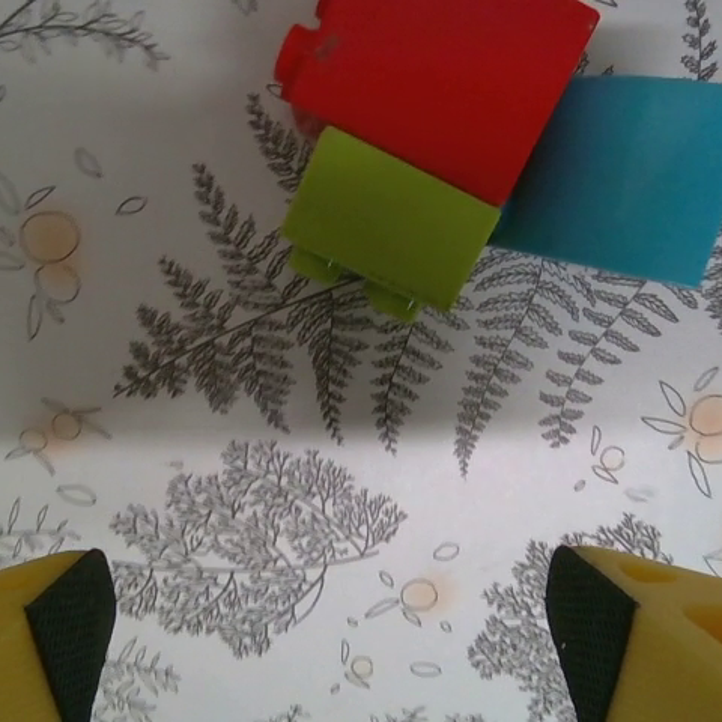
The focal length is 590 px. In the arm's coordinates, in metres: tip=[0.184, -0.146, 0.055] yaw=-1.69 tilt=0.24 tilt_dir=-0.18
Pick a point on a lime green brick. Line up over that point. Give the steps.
Lime green brick: pixel (367, 214)
Spot straight below the gripper: (324, 465)
Gap right in the image ≈ 0.007 m
Gap up in the image ≈ 0.056 m
Image right, in the arm's axes = (cos(yaw), sin(yaw)) = (cos(-1.69), sin(-1.69)) = (-0.119, -0.993)
Image up, in the arm's axes = (-sin(yaw), cos(yaw)) = (0.993, -0.119)
Move = gap right × image right + gap up × image up = 0.007 × (-0.119, -0.993) + 0.056 × (0.993, -0.119) = (0.055, -0.014) m
New position = tip + move = (0.184, -0.146) + (0.055, -0.014) = (0.239, -0.160) m
Distance to move = √(0.055² + (-0.014)²) = 0.057 m
Lined up before the move (within 0.02 m)? 0.057 ≥ 0.02, so no
